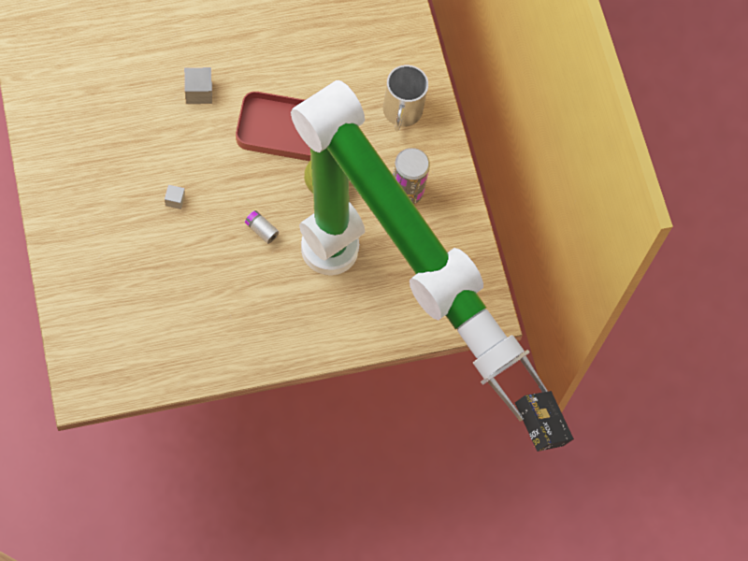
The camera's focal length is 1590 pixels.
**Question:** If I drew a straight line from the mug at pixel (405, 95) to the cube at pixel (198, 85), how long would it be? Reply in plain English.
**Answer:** A string stretched from the mug at pixel (405, 95) to the cube at pixel (198, 85) would measure 0.41 metres.

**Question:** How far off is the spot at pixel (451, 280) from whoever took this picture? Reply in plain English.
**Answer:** The range from the camera to the spot at pixel (451, 280) is 2.58 metres.

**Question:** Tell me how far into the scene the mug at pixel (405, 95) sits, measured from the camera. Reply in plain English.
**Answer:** In this image, the depth of the mug at pixel (405, 95) is roughly 3.17 metres.

